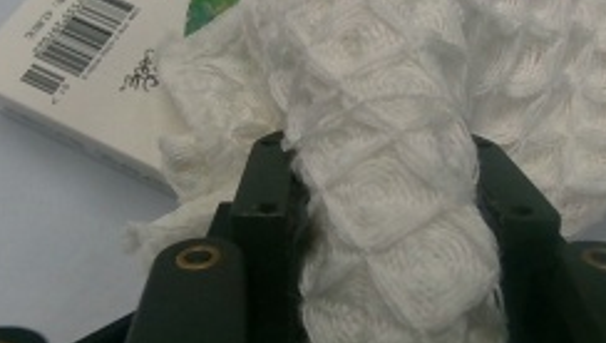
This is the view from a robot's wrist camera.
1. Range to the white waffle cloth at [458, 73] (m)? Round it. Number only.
0.09
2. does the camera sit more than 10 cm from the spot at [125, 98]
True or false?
True.
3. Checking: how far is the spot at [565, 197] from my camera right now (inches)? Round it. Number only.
4
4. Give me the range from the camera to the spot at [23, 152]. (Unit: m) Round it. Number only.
0.14
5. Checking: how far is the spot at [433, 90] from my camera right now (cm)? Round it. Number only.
8
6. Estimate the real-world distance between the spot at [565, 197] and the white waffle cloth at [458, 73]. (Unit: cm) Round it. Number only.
3
